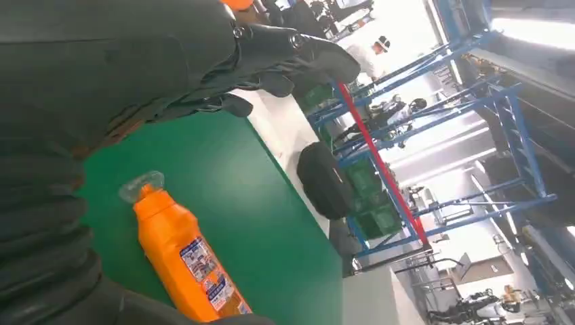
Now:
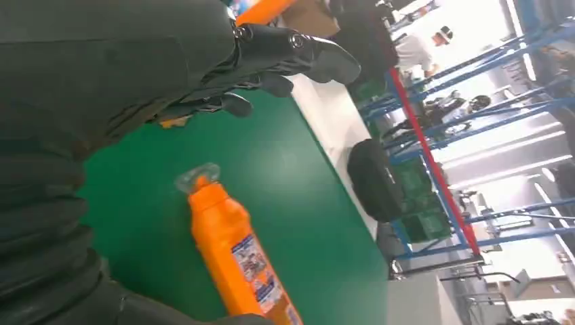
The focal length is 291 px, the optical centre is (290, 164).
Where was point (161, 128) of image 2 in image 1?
hidden
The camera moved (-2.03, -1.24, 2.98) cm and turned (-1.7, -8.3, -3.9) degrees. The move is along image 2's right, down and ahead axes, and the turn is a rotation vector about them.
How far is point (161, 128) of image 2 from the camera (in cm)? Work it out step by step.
Match in image 1: hidden, so can't triangulate
Depth by eye ≈ 39.6 cm
